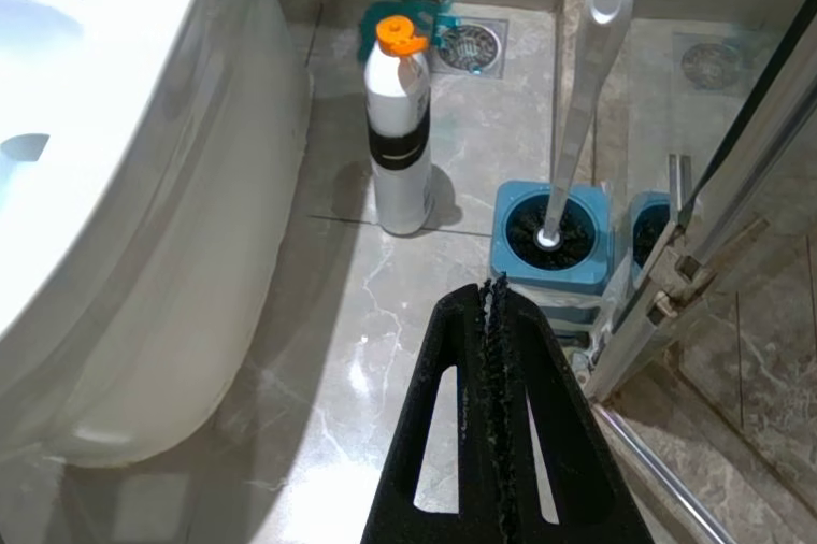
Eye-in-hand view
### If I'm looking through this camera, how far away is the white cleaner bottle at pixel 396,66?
Maybe 60.0 cm.

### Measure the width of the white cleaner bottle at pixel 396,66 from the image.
Around 5.9 cm across.

